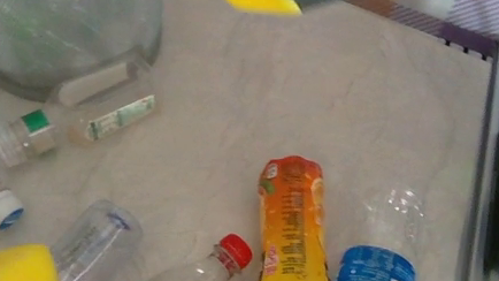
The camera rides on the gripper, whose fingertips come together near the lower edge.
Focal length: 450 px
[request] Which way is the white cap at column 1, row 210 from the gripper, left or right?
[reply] left
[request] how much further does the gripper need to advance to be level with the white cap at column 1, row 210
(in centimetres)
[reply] 23.4
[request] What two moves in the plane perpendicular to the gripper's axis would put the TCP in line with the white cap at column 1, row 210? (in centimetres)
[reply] left: 23.6; down: 18.2
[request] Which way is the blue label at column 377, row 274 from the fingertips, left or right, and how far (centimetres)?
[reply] right: 7.9
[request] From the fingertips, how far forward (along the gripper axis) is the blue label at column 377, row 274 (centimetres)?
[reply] 19.1
